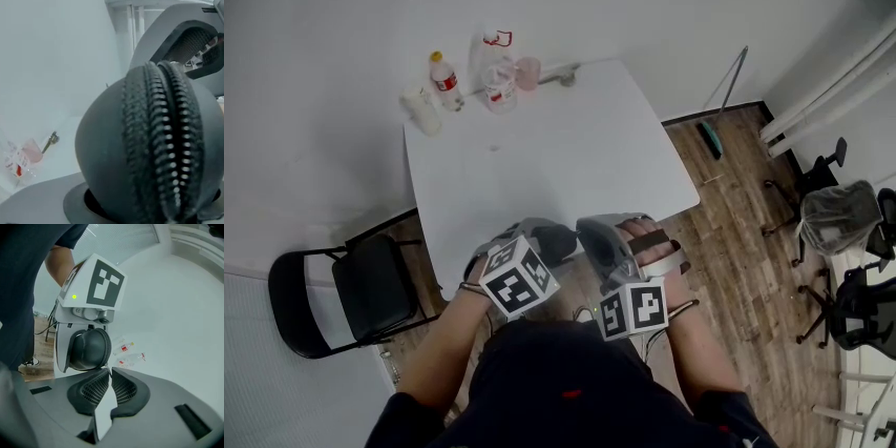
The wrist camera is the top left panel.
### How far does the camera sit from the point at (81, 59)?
I'd say 0.959 metres.

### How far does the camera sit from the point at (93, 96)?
I'd say 1.171 metres.

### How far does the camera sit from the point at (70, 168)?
I'd say 0.421 metres.

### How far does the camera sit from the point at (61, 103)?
I'd say 0.759 metres.

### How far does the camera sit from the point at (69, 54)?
I'd say 0.810 metres.

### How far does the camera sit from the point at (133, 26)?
I'd say 1.507 metres.

